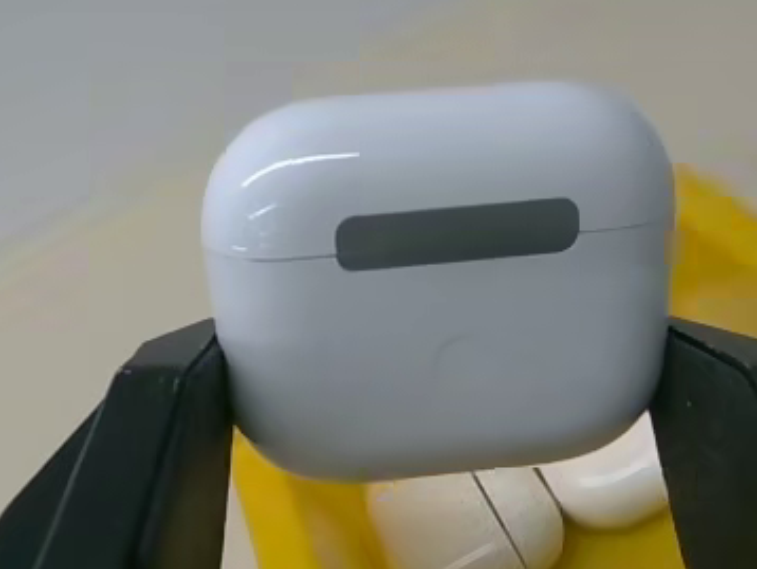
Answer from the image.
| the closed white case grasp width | 4.7 cm |
